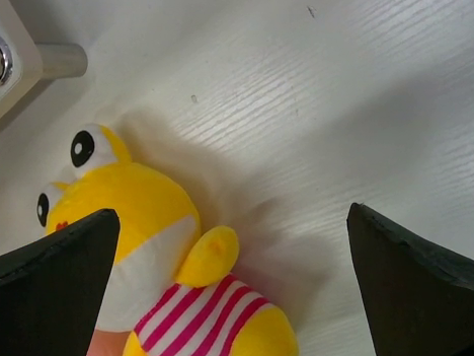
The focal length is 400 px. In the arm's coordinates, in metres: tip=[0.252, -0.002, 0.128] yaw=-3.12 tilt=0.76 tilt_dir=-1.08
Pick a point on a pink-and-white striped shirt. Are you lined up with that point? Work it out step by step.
Pink-and-white striped shirt: at (188, 332)
Where the gripper would land if it went straight down: (307, 159)
Error right in the picture ≈ -0.051 m
Error up in the picture ≈ -0.092 m
Picture right, in the arm's axes = (cos(yaw), sin(yaw)) = (cos(-3.12), sin(-3.12)) = (-1.000, -0.022)
Picture up, in the arm's axes = (-sin(yaw), cos(yaw)) = (0.022, -1.000)
Move = error right · picture right + error up · picture up = -0.051 · (-1.000, -0.022) + (-0.092) · (0.022, -1.000) = (0.049, 0.093) m
Target = tip + move = (0.252, -0.002) + (0.049, 0.093) = (0.301, 0.091) m
Distance to move = √(0.049² + 0.093²) = 0.105 m
Lined up (within 0.02 m)? 0.105 ≥ 0.02, so no
